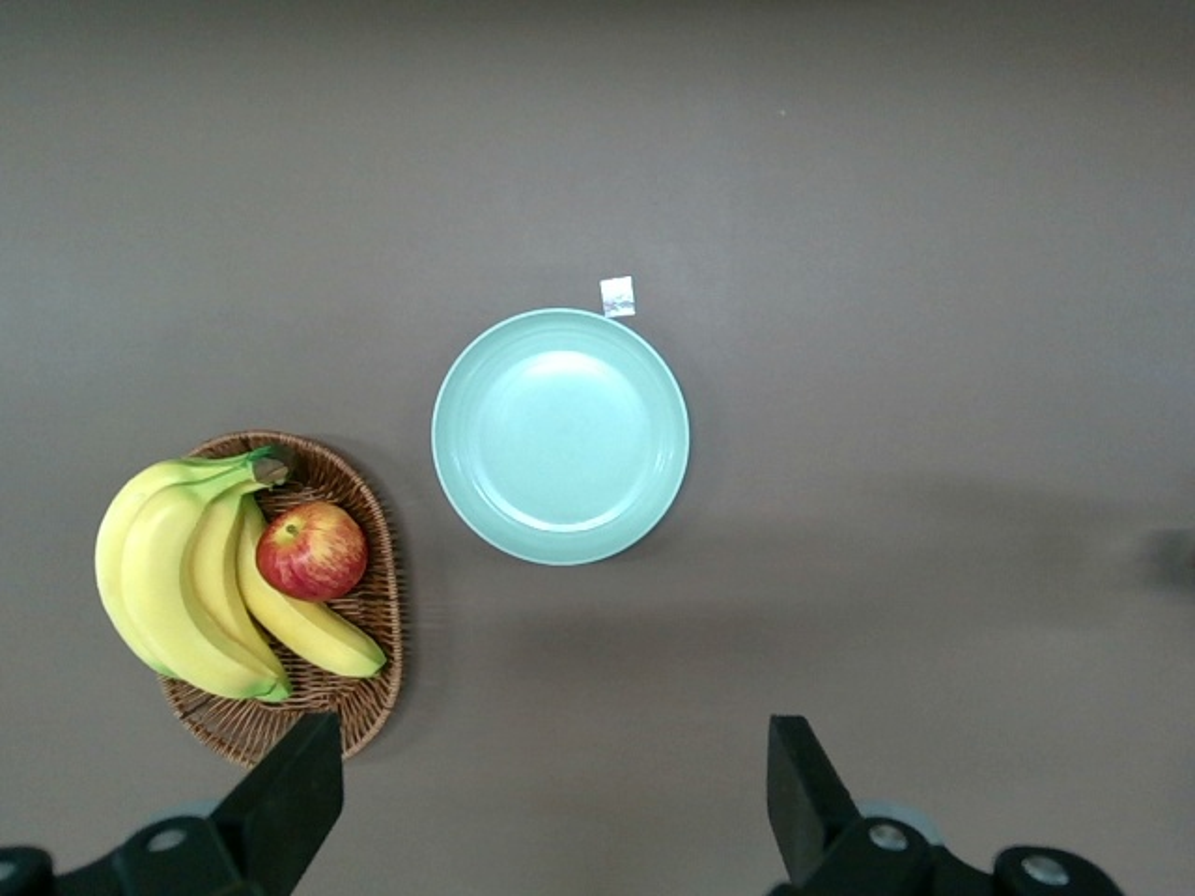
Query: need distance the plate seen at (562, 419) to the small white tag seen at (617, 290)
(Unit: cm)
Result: 10.9 centimeters
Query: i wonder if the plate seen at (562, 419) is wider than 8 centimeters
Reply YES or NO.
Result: YES
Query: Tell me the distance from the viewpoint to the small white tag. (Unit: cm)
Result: 56.4 centimeters
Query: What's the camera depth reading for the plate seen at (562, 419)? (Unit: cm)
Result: 57.2 centimeters
